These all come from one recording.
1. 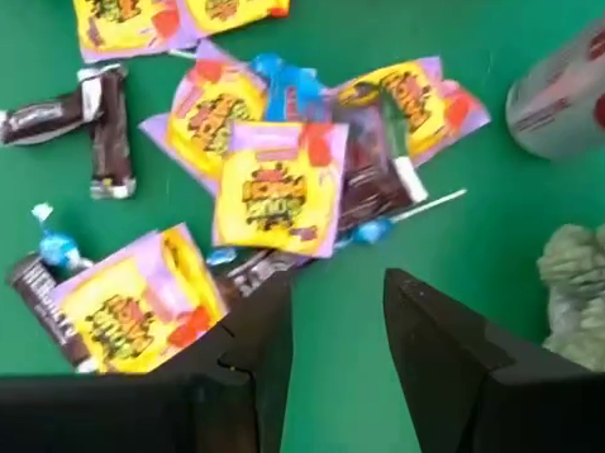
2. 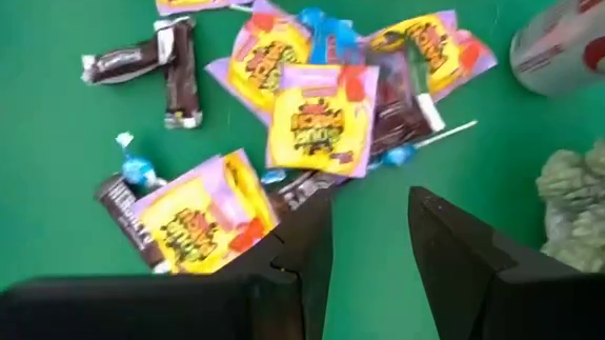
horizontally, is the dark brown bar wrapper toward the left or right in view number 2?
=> left
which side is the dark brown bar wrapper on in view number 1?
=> left
